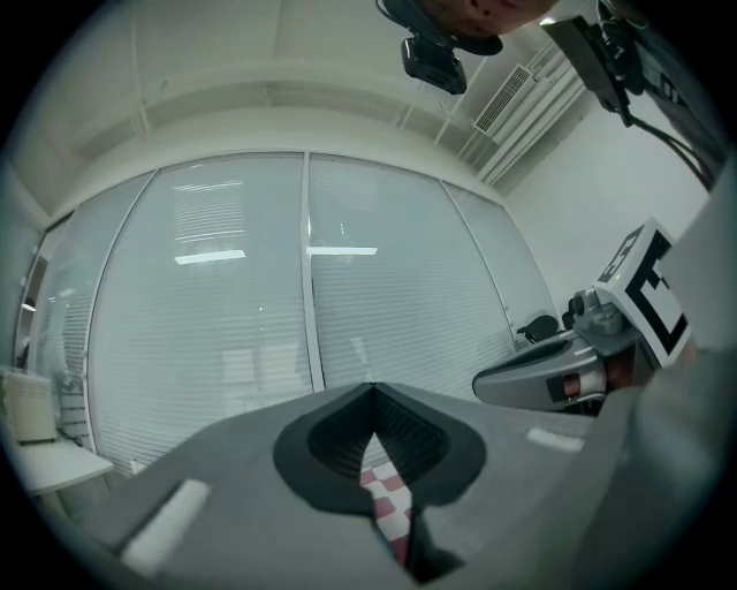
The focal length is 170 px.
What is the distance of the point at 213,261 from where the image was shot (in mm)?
500

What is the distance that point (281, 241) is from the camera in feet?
2.03

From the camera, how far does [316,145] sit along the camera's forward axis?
0.95 meters

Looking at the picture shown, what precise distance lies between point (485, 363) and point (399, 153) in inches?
65.25

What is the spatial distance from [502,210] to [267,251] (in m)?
2.26

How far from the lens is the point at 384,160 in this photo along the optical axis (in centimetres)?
107.0

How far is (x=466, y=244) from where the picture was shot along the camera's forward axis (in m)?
1.00

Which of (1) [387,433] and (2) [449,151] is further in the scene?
(2) [449,151]

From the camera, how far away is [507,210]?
1.62 metres

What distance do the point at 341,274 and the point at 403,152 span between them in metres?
1.40

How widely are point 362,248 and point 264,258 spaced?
0.39 meters

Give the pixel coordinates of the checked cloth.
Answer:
(389, 494)

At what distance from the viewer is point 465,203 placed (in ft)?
4.08

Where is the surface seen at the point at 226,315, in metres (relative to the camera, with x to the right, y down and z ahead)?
(-0.462, 0.063, 0.460)

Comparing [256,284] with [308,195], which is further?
[308,195]

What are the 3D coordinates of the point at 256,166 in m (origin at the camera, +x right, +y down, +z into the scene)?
(-0.640, -0.722, 0.731)

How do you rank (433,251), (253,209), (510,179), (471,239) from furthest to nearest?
(510,179), (471,239), (433,251), (253,209)

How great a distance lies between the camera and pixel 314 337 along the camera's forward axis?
52.9 cm
